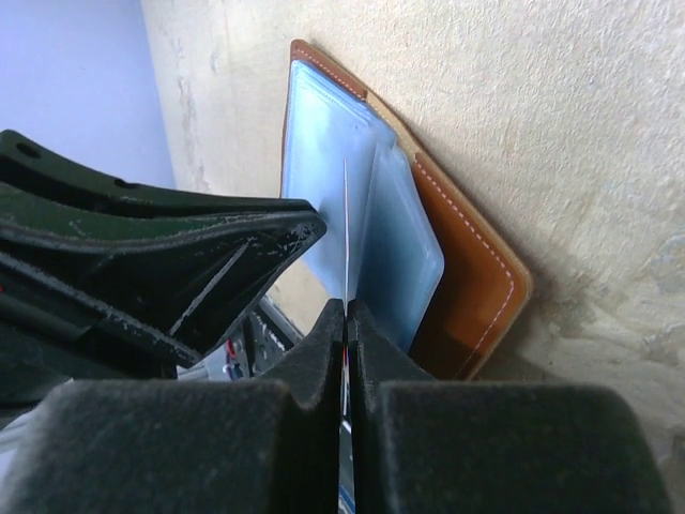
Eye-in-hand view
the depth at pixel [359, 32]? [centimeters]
From where the picture was taken, pixel [359, 32] is about 15.7 centimeters away.
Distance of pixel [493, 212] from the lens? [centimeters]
From where the picture was taken, pixel [493, 212] is about 12.1 centimeters away.
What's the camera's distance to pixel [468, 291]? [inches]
Pixel [468, 291] sits 5.0 inches from the camera.
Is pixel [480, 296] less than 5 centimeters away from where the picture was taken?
no
